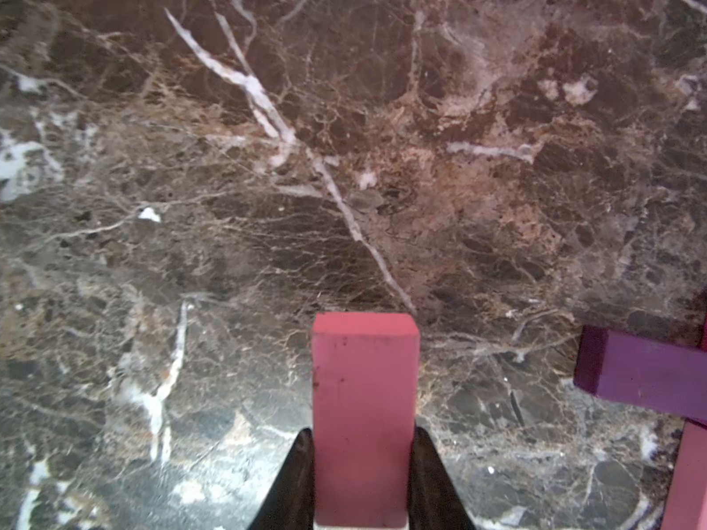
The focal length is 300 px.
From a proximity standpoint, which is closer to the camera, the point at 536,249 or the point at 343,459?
the point at 343,459

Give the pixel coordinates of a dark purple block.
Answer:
[654,375]

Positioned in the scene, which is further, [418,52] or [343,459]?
[418,52]

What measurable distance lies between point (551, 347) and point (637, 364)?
0.108ft

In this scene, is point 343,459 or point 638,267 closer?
point 343,459

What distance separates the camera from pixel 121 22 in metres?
0.14

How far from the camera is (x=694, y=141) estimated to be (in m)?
0.14

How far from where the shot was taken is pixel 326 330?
82mm

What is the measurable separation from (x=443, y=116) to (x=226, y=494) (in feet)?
0.64

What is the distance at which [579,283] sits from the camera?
144 millimetres

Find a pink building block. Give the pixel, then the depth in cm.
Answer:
[364, 367], 8.1 cm

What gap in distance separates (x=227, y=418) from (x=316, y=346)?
8.9 centimetres

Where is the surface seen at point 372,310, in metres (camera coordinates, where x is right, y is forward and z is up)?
(0.009, 0.141, -0.020)

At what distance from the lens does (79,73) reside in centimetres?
13.9

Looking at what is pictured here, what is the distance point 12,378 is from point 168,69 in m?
0.15

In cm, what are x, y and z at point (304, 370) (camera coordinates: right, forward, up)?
(-2.3, 14.0, -4.7)

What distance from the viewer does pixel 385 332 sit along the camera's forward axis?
0.08m

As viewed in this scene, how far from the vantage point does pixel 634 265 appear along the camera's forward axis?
5.68 inches

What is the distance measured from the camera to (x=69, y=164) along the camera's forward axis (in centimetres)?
13.8
